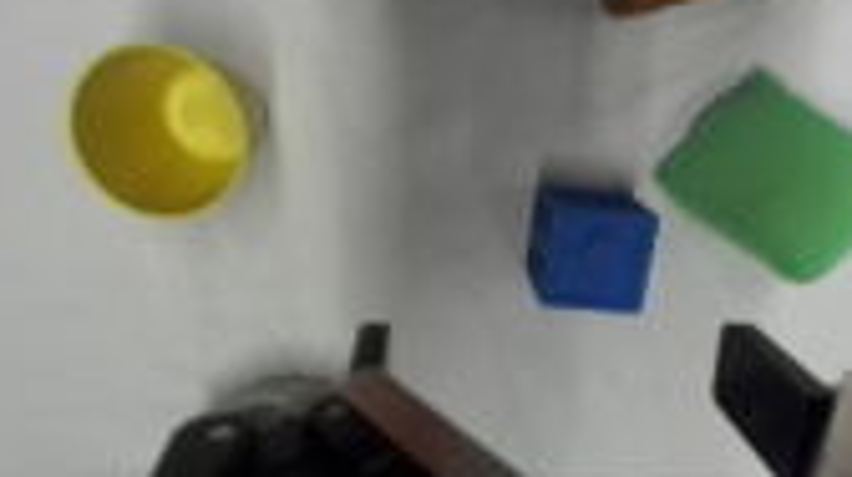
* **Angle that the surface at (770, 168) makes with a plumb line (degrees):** 55
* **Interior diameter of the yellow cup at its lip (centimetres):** 7.3
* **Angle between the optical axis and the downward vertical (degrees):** 16
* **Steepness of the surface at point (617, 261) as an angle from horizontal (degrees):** 1
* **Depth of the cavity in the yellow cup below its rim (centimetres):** 7.4
